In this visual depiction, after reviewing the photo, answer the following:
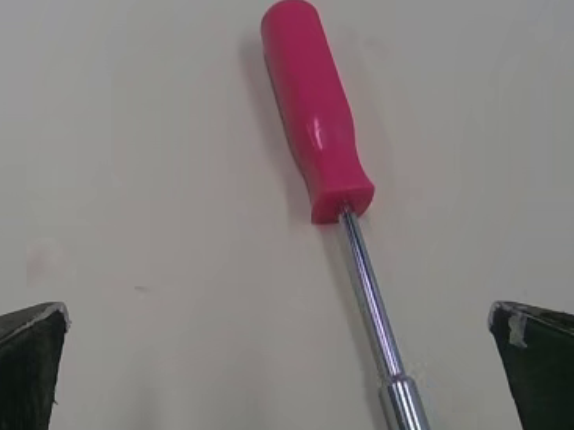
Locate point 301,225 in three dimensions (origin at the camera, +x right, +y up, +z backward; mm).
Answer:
(4, -4, -197)

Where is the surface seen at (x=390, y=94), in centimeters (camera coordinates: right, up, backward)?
(3.7, 4.3, -23.3)

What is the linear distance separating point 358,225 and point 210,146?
0.057 metres

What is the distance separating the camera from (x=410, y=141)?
0.221m

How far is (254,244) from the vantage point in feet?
0.624

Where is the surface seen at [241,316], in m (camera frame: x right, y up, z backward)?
(-0.013, -0.029, -0.176)

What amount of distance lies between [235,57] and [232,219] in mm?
73

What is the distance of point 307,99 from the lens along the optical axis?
0.208 m

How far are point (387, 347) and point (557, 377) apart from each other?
0.085 m

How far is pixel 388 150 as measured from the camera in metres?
0.218

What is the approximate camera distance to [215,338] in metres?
0.171

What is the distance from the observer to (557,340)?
8.5 centimetres

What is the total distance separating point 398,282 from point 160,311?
72mm

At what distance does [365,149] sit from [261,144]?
0.035m

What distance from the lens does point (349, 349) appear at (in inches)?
6.87

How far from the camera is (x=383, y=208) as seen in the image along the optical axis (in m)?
0.204

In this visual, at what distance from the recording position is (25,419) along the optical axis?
0.246 ft
